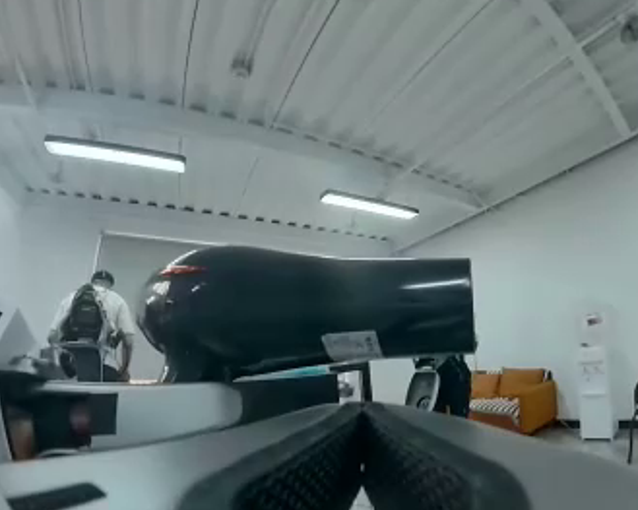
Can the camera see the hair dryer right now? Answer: Yes.
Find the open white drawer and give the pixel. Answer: I can't spot any open white drawer.
